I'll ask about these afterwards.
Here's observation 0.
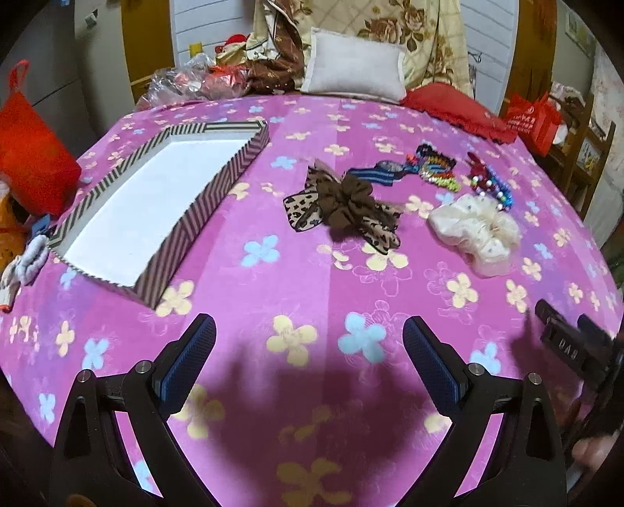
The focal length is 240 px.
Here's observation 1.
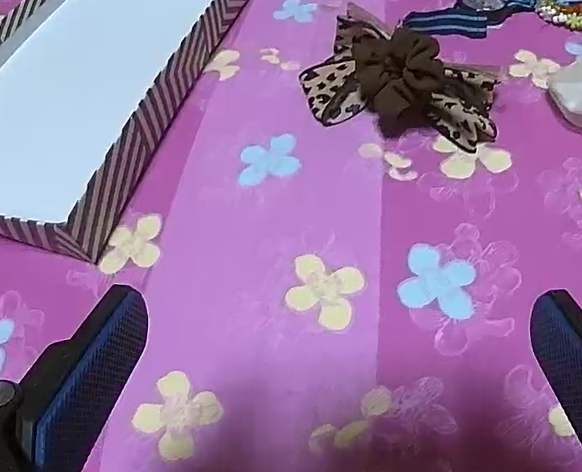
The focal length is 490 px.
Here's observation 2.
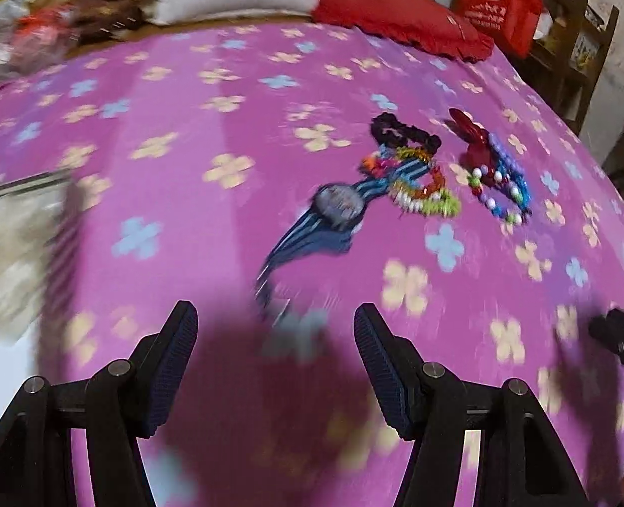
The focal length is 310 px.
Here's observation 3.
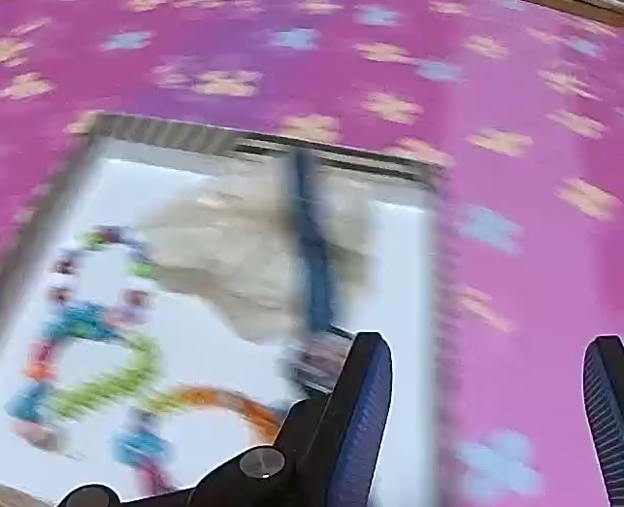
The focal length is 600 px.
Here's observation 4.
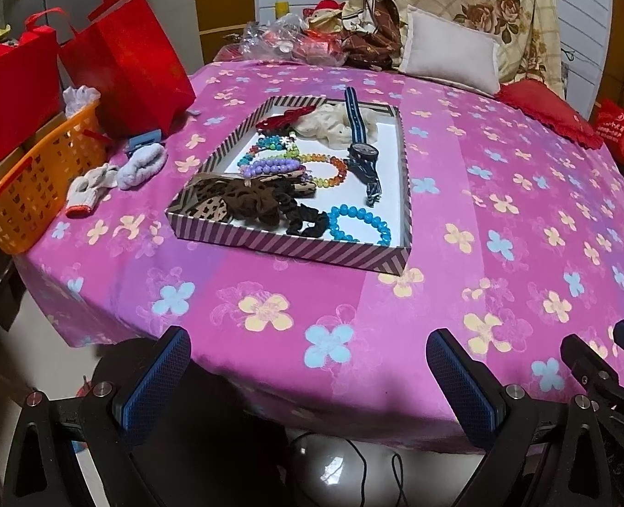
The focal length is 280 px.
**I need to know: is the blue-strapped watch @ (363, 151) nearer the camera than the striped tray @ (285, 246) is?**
no

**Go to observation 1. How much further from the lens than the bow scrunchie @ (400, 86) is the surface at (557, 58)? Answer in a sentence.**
The gap is 5.4 cm.

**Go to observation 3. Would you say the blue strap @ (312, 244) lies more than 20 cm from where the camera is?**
yes

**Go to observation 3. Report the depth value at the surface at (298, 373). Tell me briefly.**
Close to 27.8 cm.

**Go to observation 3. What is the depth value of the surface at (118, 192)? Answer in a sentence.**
It's about 36.9 cm away.

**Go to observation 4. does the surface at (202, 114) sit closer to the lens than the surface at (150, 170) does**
no

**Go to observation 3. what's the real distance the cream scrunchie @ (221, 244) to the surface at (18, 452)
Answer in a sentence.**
It's about 14.8 cm.

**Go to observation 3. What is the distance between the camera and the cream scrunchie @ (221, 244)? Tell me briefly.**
30.4 cm.

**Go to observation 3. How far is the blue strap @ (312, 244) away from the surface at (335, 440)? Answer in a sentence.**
It comes to 21.9 cm.

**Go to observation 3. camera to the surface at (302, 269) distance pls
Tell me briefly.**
Depth: 31.1 cm.

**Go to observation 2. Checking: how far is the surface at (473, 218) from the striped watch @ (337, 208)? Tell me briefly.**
Roughly 13.7 cm.

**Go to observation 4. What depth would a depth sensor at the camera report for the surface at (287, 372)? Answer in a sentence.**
It's roughly 18.9 cm from the lens.

